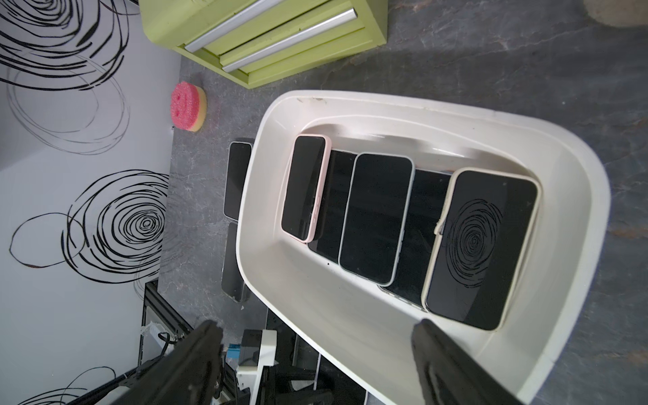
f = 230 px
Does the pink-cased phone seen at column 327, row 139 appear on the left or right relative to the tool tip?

right

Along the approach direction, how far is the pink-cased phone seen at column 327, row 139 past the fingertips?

About 263mm, forward only.

